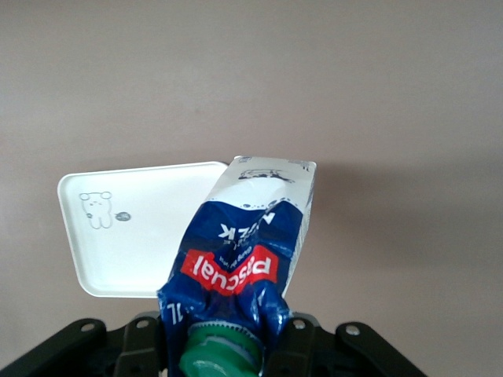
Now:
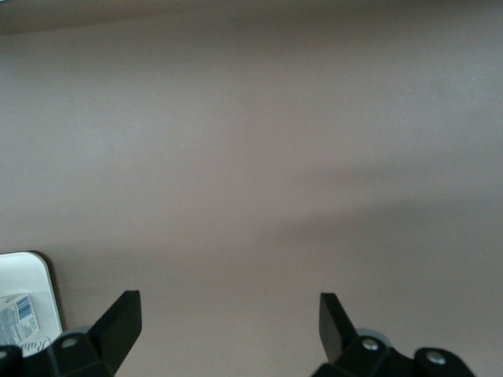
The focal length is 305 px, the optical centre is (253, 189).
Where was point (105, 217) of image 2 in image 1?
[307, 123]
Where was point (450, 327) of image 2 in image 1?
out of view
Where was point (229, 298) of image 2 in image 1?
[450, 229]
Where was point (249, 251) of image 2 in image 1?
[489, 169]
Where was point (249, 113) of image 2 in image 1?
out of view
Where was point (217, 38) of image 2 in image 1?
out of view
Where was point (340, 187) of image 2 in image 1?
out of view
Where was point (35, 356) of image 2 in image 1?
on the gripper
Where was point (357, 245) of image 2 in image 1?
out of view
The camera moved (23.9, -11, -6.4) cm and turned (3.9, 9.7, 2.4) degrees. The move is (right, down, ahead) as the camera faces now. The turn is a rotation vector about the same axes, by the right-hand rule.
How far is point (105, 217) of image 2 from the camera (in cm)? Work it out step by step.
In image 1: (307, 123)
Lens distortion: small
Corrected for the turn = (307, 123) rotated by (-3.9, -9.7, -2.4) degrees = (252, 144)
Shift in x = 252 - 105 = 147 px
Pixels from centre = 252 - 253 = -1 px
Depth = (focal length * move right - pixels from centre * move ahead) / shift = (305 * 23.9 - (-1) * (-6.4)) / 147 = (7289.5 - 6.4) / 147 = 7283.1 / 147 = 49.5 cm
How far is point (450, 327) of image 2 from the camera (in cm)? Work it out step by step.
In image 1: out of view, so can't triangulate
Estimated depth: about 51.2 cm
